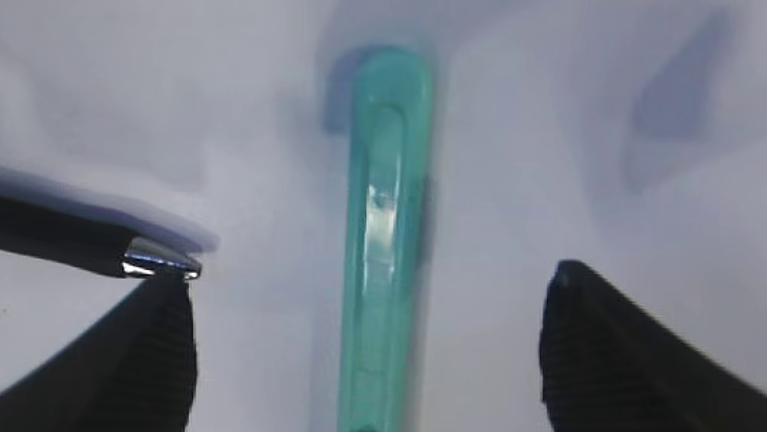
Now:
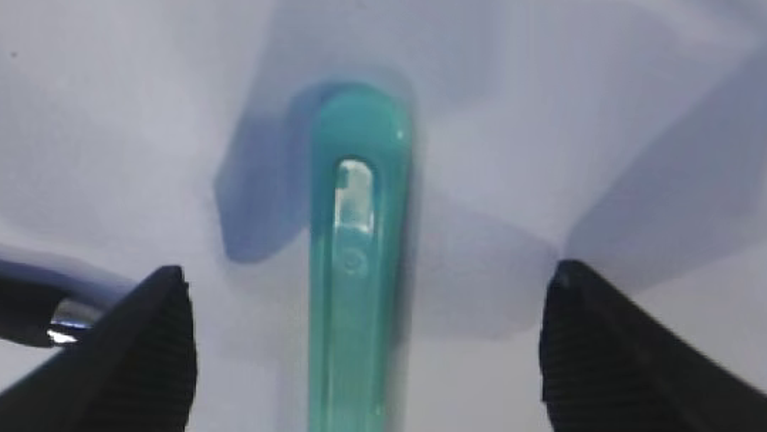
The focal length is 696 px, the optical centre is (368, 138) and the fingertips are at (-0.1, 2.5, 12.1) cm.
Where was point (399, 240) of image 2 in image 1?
[423, 177]
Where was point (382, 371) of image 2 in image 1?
[407, 300]
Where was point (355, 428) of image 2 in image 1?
[382, 358]
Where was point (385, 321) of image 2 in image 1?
[410, 251]
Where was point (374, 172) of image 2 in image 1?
[403, 120]
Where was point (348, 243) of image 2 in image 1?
[380, 185]
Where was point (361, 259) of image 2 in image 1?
[391, 200]
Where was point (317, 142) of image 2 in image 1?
[356, 99]
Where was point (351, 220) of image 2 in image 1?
[383, 166]
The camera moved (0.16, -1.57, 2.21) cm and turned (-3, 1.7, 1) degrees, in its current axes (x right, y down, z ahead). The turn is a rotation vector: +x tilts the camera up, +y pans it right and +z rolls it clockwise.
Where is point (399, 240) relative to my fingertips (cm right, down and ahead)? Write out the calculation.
In image 1: (423, 177)
Lens distortion: small
Without the rotation = (423, 177) rotated by (3, -1.7, -1) degrees = (403, 140)
Shift in y = 140 - 240 = -100 px
Pixels from centre = 140 - 138 = 2 px
Depth = (focal length * move down - pixels from centre * move ahead) / shift = (696 * (-1.57) - 2 * 2.21) / (-100) = (-1092.72 - 4.42) / (-100) = -1097.14 / (-100) = 11.0 cm
Right of the camera = (x - centre x) * depth / focal length = (399 - 368) * 11.0 / 696 = 0.5 cm
Down from the camera = (y - centre y) * depth / focal length = (240 - 138) * 11.0 / 696 = 1.6 cm
From the fingertips = (right, down, depth) - fingertips = (0.5, 1.6, 11.0) - (-0.1, 2.5, 12.1) = (0.6, -0.9, -1.1) cm
Between the fingers? maybe
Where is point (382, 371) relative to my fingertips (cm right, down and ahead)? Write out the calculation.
In image 1: (407, 300)
Lens distortion: small
Without the rotation = (407, 300) rotated by (3, -1.7, -1) degrees = (388, 261)
Shift in y = 261 - 371 = -110 px
Pixels from centre = 261 - 138 = 123 px
Depth = (focal length * move down - pixels from centre * move ahead) / shift = (696 * (-1.57) - 123 * 2.21) / (-110) = (-1092.72 - 271.83) / (-110) = -1364.55 / (-110) = 12.4 cm
Right of the camera = (x - centre x) * depth / focal length = (382 - 368) * 12.4 / 696 = 0.2 cm
Down from the camera = (y - centre y) * depth / focal length = (371 - 138) * 12.4 / 696 = 4.2 cm
From the fingertips = (right, down, depth) - fingertips = (0.2, 4.2, 12.4) - (-0.1, 2.5, 12.1) = (0.3, 1.7, 0.3) cm
Between the fingers? maybe
